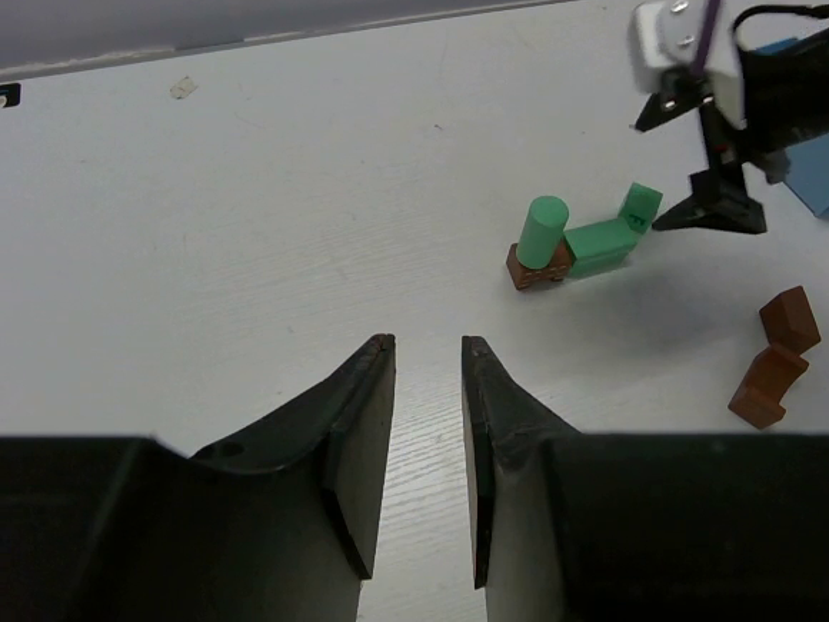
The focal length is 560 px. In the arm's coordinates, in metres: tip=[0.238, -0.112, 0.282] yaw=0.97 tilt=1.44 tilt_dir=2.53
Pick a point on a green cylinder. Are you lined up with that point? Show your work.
Green cylinder: pixel (548, 215)
Going straight down, the gripper lands at: (398, 520)
Offset right in the picture ≈ 0.096 m
Offset up in the picture ≈ 0.196 m
Picture right, in the arm's axes = (cos(yaw), sin(yaw)) = (cos(0.97), sin(0.97)) = (0.565, 0.825)
Picture up, in the arm's axes = (-sin(yaw), cos(yaw)) = (-0.825, 0.565)
Move = offset right × picture right + offset up × picture up = 0.096 × (0.565, 0.825) + 0.196 × (-0.825, 0.565) = (-0.107, 0.190) m
New position = tip + move = (0.238, -0.112) + (-0.107, 0.190) = (0.131, 0.078) m
Length of the move = √((-0.107)² + 0.190²) = 0.218 m
Lined up (within 0.02 m)? 0.218 ≥ 0.02, so no
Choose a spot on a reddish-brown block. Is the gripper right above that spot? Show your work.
Reddish-brown block: pixel (776, 368)
Going straight down, the gripper lands at: (398, 520)
Offset right in the picture ≈ 0.289 m
Offset up in the picture ≈ 0.112 m
Picture right, in the arm's axes = (cos(yaw), sin(yaw)) = (cos(0.97), sin(0.97)) = (0.565, 0.825)
Picture up, in the arm's axes = (-sin(yaw), cos(yaw)) = (-0.825, 0.565)
Move = offset right × picture right + offset up × picture up = 0.289 × (0.565, 0.825) + 0.112 × (-0.825, 0.565) = (0.071, 0.302) m
New position = tip + move = (0.238, -0.112) + (0.071, 0.302) = (0.309, 0.190) m
Length of the move = √(0.071² + 0.302²) = 0.310 m
Lined up (within 0.02 m)? 0.310 ≥ 0.02, so no
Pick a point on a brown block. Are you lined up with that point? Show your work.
Brown block: pixel (789, 321)
Going straight down, the gripper lands at: (398, 520)
Offset right in the picture ≈ 0.306 m
Offset up in the picture ≈ 0.150 m
Picture right, in the arm's axes = (cos(yaw), sin(yaw)) = (cos(0.97), sin(0.97)) = (0.565, 0.825)
Picture up, in the arm's axes = (-sin(yaw), cos(yaw)) = (-0.825, 0.565)
Move = offset right × picture right + offset up × picture up = 0.306 × (0.565, 0.825) + 0.150 × (-0.825, 0.565) = (0.049, 0.337) m
New position = tip + move = (0.238, -0.112) + (0.049, 0.337) = (0.287, 0.225) m
Length of the move = √(0.049² + 0.337²) = 0.341 m
Lined up (within 0.02 m)? 0.341 ≥ 0.02, so no
